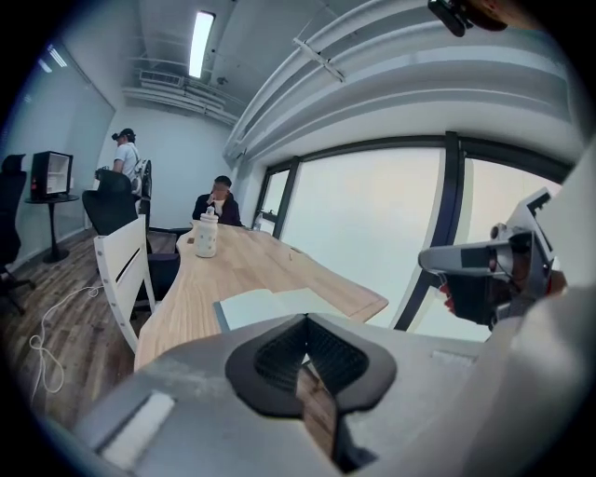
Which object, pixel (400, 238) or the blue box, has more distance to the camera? not in frame
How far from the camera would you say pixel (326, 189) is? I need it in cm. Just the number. 132.5
